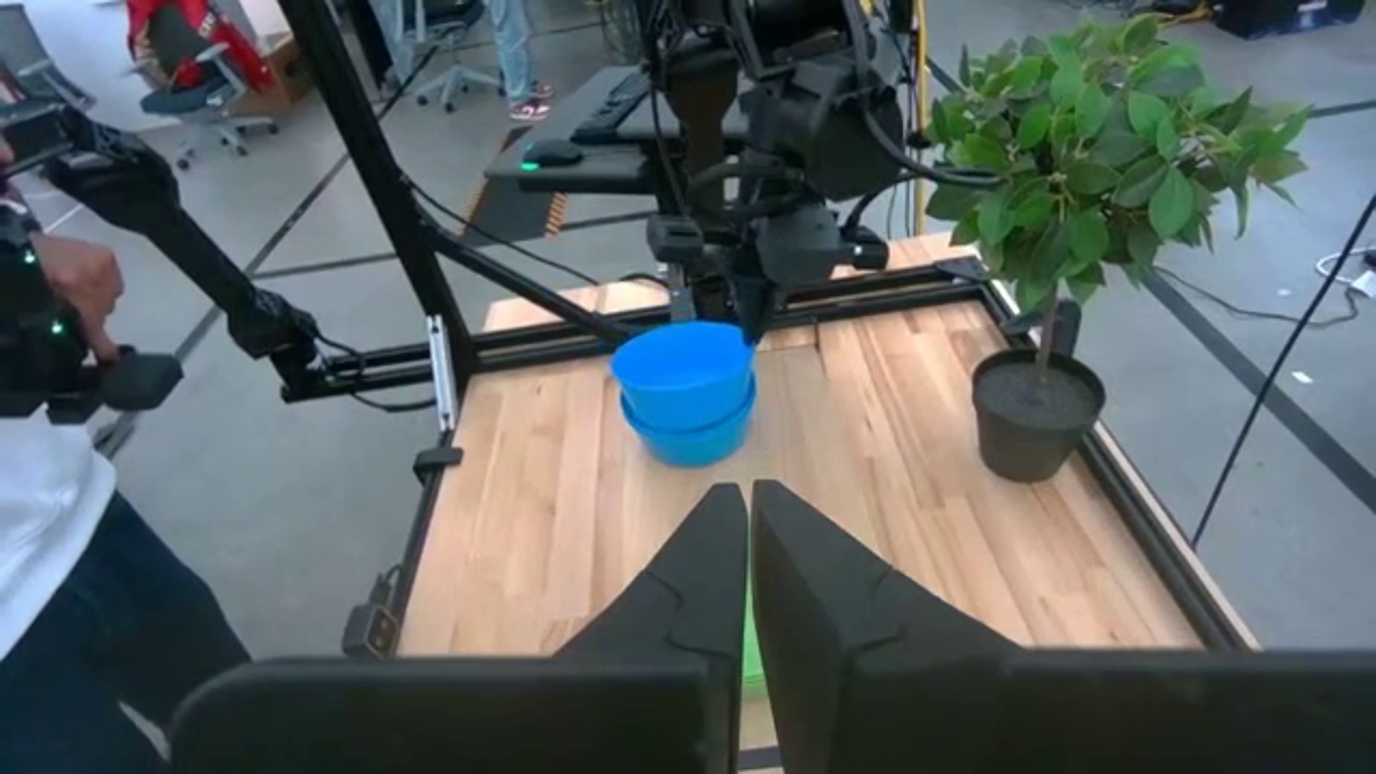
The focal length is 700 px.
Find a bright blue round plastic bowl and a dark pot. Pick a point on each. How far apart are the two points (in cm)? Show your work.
Bright blue round plastic bowl: at (680, 366), depth ≈ 64.2 cm
Dark pot: at (1035, 411), depth ≈ 67.9 cm
Offset across the image ≈ 34.9 cm
Depth offset = 67.9 - 64.2 = 3.7 cm
Straight-line distance = sqrt(offset across the image^2 + depth offset^2) = sqrt(34.9^2 + 3.7^2) = 35.1 cm
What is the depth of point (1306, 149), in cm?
265.4
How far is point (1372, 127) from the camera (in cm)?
270.0
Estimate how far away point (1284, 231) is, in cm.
231.0
